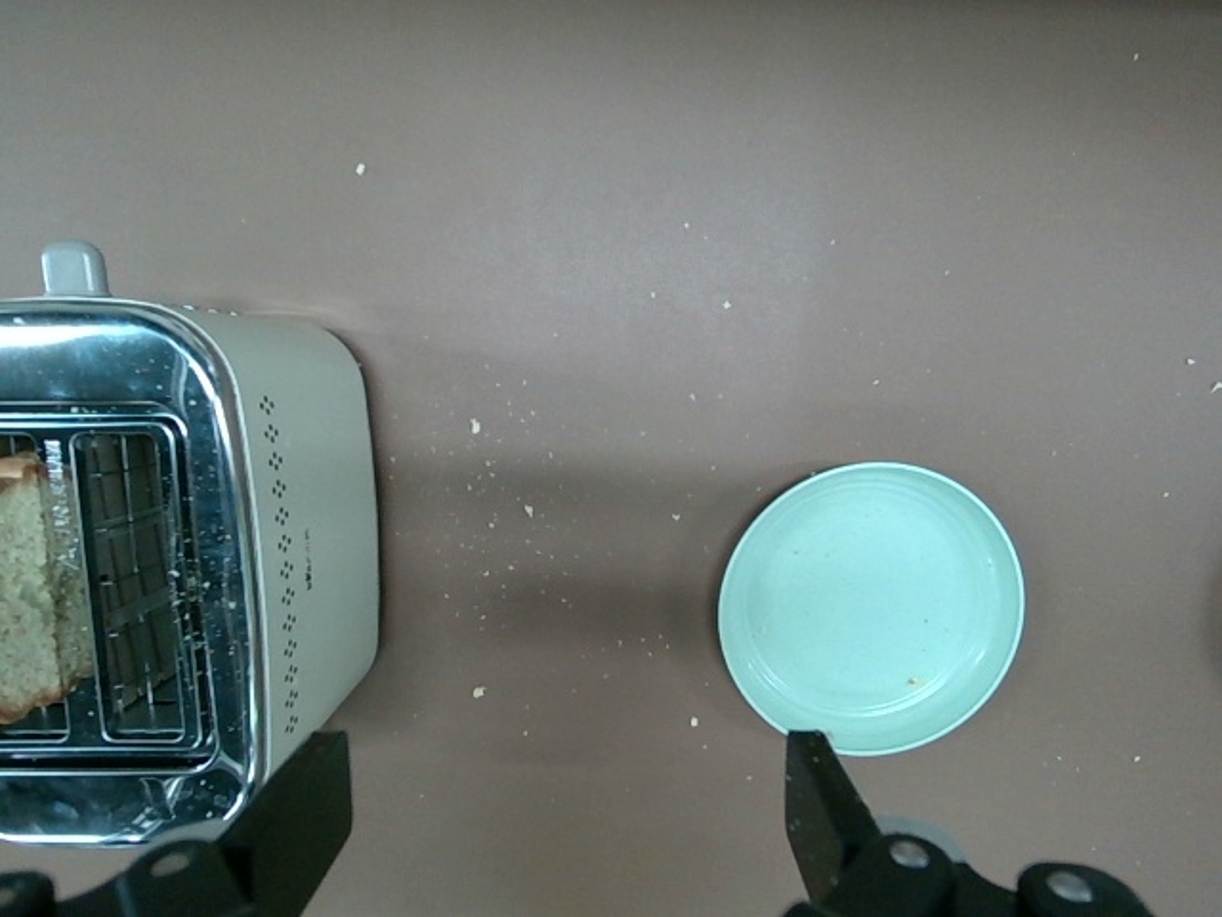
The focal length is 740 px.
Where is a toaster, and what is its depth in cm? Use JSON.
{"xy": [197, 438], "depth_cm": 30.6}
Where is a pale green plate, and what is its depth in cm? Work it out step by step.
Position in the image: (871, 612)
Endpoints: (720, 608), (1022, 608)
Size in the image = 1022 − 720 = 302 px
Real size ≈ 19.8 cm
Depth = focal length × real size / size in the image = 740 × 19.8 / 302 = 48.5 cm
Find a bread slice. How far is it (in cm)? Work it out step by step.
Position in the image: (44, 610)
Endpoints: (46, 474), (46, 703)
Size in the image = 703 − 474 = 229 px
Real size ≈ 9.8 cm
Depth = focal length × real size / size in the image = 740 × 9.8 / 229 = 31.7 cm
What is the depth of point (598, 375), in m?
0.481
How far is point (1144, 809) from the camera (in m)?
0.521
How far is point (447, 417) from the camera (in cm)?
48.6
